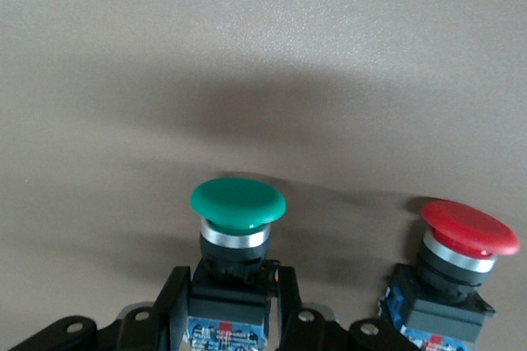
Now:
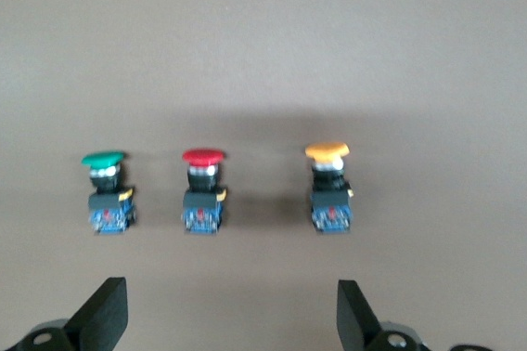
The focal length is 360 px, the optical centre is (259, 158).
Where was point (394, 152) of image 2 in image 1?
out of view
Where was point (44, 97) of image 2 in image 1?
[126, 31]
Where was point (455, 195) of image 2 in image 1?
out of view
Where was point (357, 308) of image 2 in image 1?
on the gripper
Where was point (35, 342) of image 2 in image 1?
on the gripper
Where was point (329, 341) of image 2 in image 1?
out of view
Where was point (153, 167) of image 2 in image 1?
[327, 217]
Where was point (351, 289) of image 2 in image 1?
on the gripper
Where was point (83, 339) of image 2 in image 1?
on the gripper
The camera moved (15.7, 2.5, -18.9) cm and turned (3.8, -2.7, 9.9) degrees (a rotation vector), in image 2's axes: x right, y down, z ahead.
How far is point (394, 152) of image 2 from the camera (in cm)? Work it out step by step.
In image 1: out of view, so can't triangulate
Estimated depth ≈ 34.2 cm
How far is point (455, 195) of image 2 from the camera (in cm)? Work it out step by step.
In image 1: out of view, so can't triangulate
Estimated depth ≈ 34.5 cm
